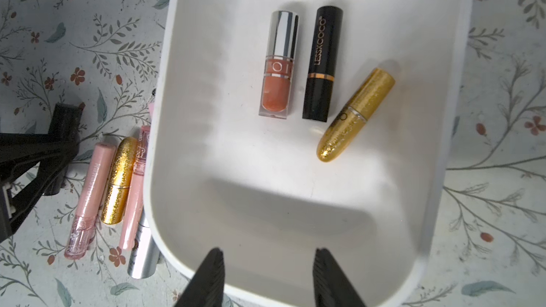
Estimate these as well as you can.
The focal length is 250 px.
If a wipe transition reveals the image starting from the right edge, is the gripper revealed before or after the gold glitter lipstick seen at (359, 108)?
1. after
2. before
1

If the image is split into two equal columns numbered 0 and 1 from the right, which holds the pink tube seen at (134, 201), column 0 or column 1?
1. column 1
2. column 0
1

Is it wrong to say that the gold glitter lipstick sits left of the pink tube from the camera's point of view?
1. no
2. yes
2

If y counts upward from the bottom of the image, does min(y of the pink tube, y of the gold glitter lipstick) equal the y of the pink tube?
1. yes
2. no
1

